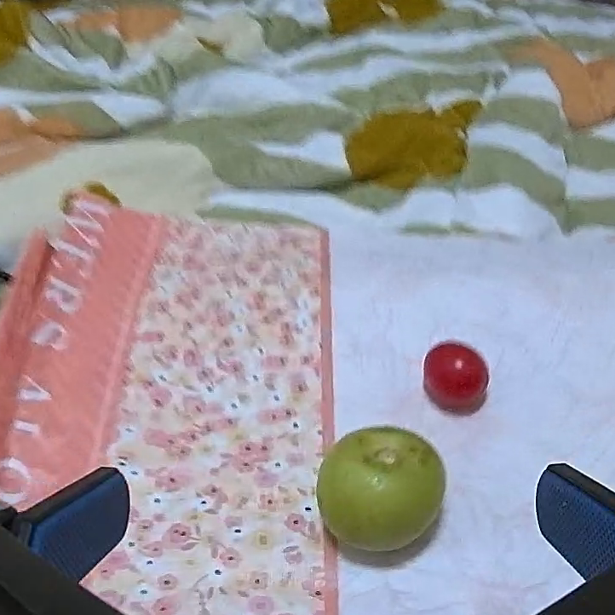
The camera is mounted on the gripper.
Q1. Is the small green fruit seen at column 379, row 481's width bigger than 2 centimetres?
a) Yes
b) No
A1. a

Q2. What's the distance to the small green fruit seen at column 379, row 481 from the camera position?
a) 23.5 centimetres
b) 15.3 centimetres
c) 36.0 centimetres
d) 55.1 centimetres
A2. a

